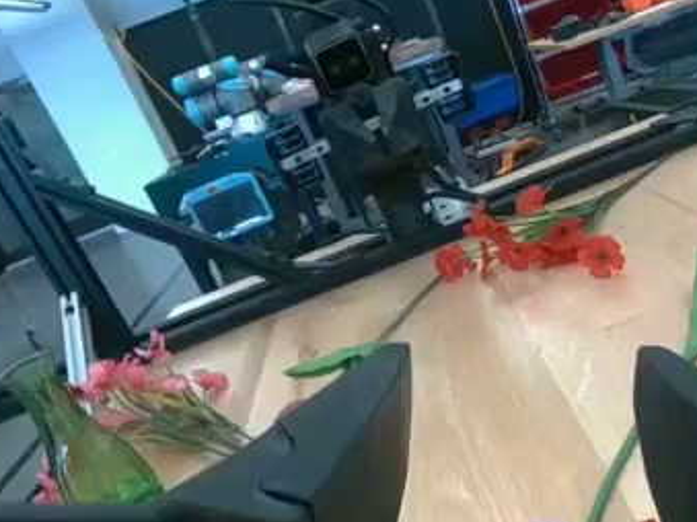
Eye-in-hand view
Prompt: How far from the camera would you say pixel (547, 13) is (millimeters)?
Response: 3954 mm

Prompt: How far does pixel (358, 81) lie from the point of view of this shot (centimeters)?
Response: 58.2 cm

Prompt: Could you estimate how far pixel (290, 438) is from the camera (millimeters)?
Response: 73 mm

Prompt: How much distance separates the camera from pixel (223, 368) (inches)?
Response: 27.1 in

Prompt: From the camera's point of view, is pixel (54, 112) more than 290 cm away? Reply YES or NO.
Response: YES

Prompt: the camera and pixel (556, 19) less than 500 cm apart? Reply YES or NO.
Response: YES

